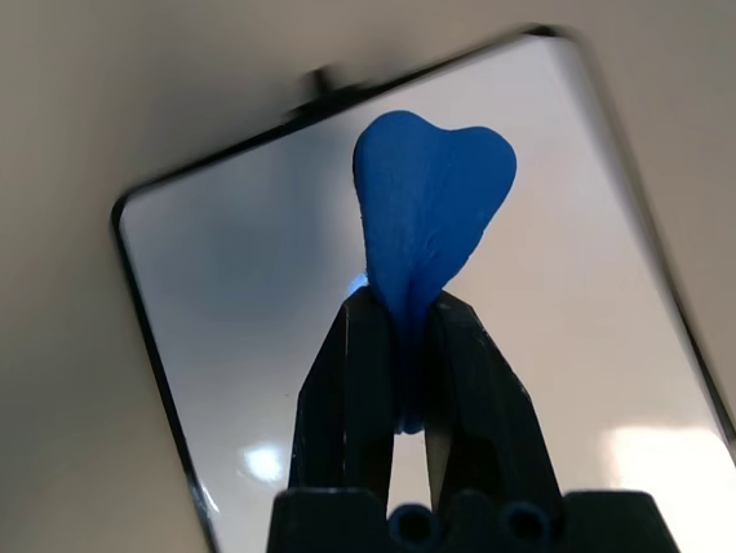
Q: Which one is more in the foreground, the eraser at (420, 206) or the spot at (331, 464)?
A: The nearer one is the spot at (331, 464).
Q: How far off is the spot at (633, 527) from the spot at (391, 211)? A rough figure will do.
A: Roughly 3 inches.
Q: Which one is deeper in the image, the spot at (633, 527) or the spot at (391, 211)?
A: The farther one is the spot at (391, 211).
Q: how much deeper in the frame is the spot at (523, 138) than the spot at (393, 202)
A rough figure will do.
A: Close to 3 inches.
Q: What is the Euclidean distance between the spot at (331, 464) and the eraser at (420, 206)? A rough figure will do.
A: Approximately 2 inches.
